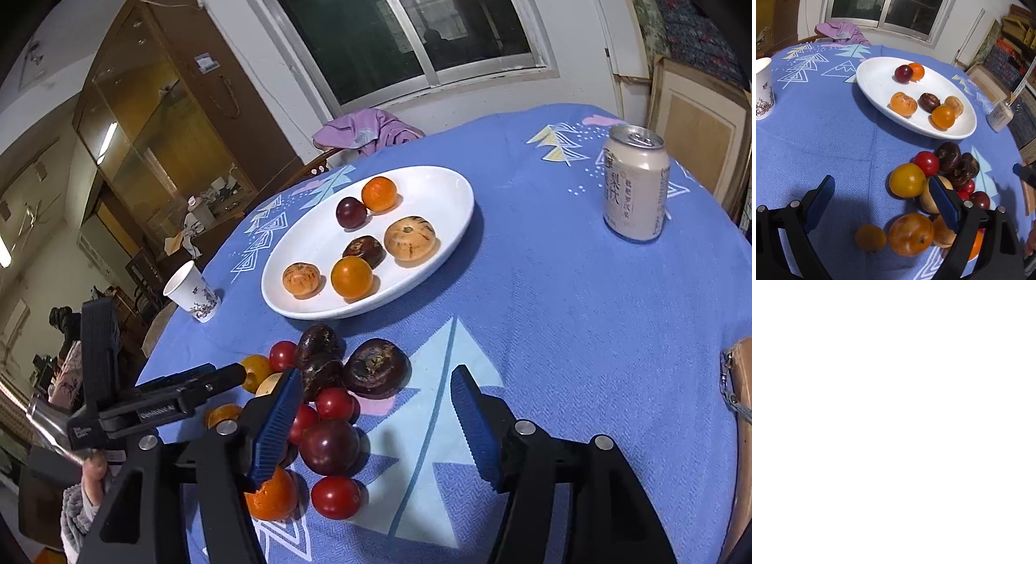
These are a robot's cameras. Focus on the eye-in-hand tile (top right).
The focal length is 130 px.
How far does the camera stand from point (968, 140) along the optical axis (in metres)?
0.246

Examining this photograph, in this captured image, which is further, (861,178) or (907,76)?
(907,76)

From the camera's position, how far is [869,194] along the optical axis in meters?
0.131

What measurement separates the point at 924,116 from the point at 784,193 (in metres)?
0.231

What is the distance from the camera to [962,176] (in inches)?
5.76

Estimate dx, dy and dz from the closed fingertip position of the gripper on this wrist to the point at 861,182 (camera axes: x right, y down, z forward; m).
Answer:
(-0.022, 0.010, 0.006)

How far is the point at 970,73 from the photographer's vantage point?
122.7cm

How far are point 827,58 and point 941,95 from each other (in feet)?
1.044

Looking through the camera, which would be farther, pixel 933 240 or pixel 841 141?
pixel 841 141

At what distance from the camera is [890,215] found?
0.125 m

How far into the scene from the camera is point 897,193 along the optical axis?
12.4 centimetres

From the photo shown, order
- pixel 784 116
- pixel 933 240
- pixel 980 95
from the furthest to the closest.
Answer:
pixel 980 95 → pixel 784 116 → pixel 933 240

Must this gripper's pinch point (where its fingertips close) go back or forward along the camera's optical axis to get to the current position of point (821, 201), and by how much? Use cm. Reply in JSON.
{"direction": "back", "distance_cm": 5.3}

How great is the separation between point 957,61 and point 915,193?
163.8 cm

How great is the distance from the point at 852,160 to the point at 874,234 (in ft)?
0.287

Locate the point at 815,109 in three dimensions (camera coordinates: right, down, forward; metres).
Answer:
(-0.121, -0.048, 0.172)

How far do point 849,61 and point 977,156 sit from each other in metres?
0.371

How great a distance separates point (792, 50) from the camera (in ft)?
0.877

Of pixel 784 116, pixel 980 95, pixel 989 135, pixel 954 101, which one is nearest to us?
pixel 784 116

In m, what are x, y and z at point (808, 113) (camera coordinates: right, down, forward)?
(-0.128, -0.041, 0.163)

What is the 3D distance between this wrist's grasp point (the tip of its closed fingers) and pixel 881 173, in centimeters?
2.1

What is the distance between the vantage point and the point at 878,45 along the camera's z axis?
0.410m

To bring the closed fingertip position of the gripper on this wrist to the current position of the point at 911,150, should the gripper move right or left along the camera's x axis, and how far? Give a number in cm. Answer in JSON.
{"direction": "right", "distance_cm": 3.5}

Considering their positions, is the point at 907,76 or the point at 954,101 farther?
the point at 907,76

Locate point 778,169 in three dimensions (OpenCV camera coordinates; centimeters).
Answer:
(-13.3, 3.5, 10.5)

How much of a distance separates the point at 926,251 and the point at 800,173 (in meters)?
0.170

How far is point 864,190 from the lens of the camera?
13.2 cm
